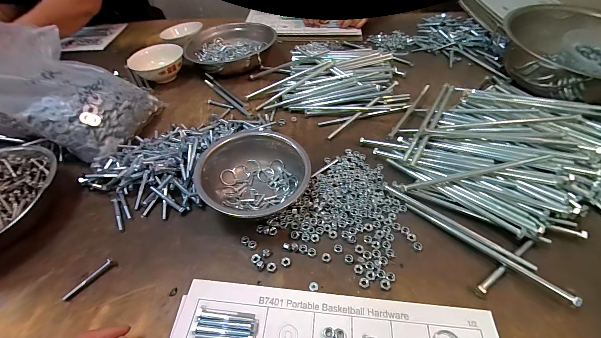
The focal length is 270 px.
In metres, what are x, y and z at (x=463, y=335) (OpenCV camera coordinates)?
(0.188, 0.191, 0.311)

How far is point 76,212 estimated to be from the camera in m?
0.478

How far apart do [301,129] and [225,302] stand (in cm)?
37.4

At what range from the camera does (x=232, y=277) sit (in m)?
0.380

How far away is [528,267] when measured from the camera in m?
0.355

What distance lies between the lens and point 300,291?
364 mm

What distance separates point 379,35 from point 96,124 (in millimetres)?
843

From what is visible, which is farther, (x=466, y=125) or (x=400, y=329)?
(x=466, y=125)

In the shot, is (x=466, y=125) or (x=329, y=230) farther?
(x=466, y=125)

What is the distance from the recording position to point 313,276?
0.378m

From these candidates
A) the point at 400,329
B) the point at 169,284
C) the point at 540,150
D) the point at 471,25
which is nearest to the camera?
the point at 400,329

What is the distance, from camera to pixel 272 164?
0.503 m

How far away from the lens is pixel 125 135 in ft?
1.849

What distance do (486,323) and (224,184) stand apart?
0.414 meters

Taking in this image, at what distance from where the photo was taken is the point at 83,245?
0.429 m

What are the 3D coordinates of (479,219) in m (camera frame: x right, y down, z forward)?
(0.273, 0.077, 0.411)

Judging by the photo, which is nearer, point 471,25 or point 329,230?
point 329,230

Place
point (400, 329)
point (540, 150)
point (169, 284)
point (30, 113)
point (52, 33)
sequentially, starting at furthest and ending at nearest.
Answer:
point (52, 33) → point (30, 113) → point (540, 150) → point (169, 284) → point (400, 329)

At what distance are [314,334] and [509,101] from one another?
21.72 inches

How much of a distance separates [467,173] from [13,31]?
34.88 inches

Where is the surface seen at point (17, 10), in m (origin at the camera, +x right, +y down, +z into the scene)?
(-1.336, -0.750, 1.277)

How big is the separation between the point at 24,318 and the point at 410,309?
50.4cm

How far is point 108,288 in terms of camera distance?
0.380 metres
